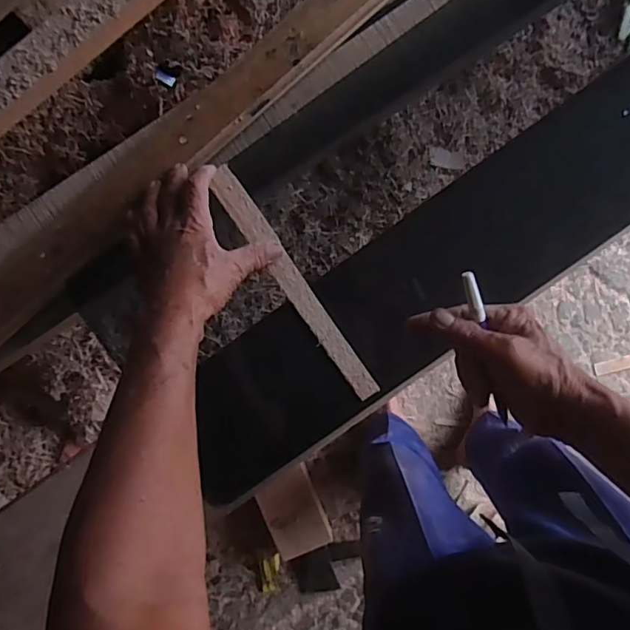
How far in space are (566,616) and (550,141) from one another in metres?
0.400

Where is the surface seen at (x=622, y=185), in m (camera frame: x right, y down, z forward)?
(0.295, -0.124, 0.506)

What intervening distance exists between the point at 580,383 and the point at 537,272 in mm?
170

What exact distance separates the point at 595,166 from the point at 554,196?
49mm

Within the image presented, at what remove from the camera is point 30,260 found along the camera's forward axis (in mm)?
541

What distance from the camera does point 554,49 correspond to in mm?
1108

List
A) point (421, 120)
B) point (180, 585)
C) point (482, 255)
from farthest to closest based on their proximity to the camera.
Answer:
1. point (421, 120)
2. point (482, 255)
3. point (180, 585)

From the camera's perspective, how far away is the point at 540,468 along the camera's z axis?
0.782m

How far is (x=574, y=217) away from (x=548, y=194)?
0.034m

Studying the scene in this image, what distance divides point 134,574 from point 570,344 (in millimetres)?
1145

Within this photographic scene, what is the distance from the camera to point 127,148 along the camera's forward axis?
0.552m

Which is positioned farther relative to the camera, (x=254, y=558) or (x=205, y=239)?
(x=254, y=558)

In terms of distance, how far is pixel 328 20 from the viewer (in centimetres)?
53.0

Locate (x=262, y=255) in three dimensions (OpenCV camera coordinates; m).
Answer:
(-0.050, -0.056, 0.498)

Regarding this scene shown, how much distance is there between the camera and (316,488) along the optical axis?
1.208 metres

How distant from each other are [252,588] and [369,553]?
0.730 meters

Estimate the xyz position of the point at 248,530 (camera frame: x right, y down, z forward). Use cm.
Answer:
(-16.0, 51.4, 125.3)

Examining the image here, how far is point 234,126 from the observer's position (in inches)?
21.09

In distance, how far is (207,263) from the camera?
1.467ft

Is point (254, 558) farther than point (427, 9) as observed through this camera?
Yes

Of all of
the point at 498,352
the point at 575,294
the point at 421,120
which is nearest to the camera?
the point at 498,352

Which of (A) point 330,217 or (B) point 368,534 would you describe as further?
(A) point 330,217

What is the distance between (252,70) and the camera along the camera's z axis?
527 mm
